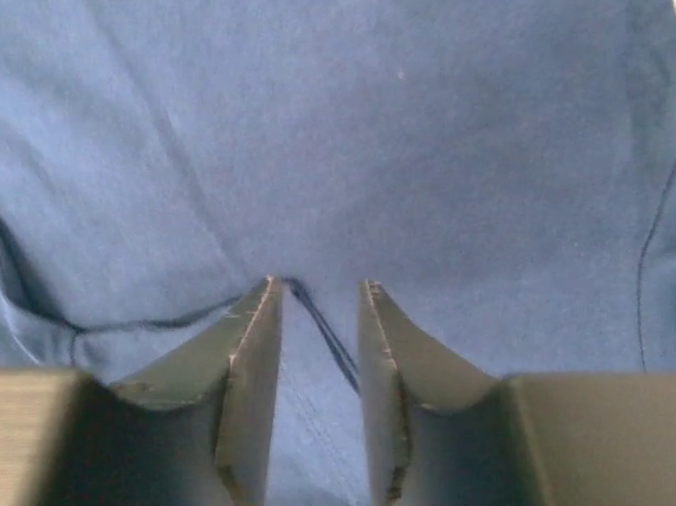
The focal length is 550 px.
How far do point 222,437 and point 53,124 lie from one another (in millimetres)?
151

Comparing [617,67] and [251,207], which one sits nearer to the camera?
[617,67]

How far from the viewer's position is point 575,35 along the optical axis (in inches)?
5.84

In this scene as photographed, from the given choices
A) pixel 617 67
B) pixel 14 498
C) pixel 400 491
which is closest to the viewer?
pixel 14 498

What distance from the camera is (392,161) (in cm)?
16.9

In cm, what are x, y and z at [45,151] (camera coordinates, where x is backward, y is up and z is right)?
(-18.2, 3.5, -10.0)

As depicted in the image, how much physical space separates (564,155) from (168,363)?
0.130 meters

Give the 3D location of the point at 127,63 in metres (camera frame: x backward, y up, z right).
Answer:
(-0.166, 0.060, -0.066)

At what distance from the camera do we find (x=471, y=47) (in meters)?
0.153

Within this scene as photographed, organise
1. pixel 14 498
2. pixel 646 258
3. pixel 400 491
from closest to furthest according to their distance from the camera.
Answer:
pixel 14 498 < pixel 400 491 < pixel 646 258

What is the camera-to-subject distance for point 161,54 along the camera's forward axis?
6.46 inches

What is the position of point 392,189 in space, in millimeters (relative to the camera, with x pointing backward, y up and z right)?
(-173, 20, 17)

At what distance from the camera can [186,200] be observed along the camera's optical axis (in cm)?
18.3

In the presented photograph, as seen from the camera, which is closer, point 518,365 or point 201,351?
point 201,351

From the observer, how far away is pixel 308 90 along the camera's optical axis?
6.43 inches

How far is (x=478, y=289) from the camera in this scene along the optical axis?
0.183 metres

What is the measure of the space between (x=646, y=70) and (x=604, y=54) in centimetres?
1.2

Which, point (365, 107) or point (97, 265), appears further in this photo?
point (97, 265)

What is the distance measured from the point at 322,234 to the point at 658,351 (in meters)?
0.118

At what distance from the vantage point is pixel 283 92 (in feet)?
0.539

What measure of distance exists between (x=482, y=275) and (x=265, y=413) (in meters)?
0.097

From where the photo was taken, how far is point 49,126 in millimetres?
177

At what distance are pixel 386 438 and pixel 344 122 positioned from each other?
11.1 cm
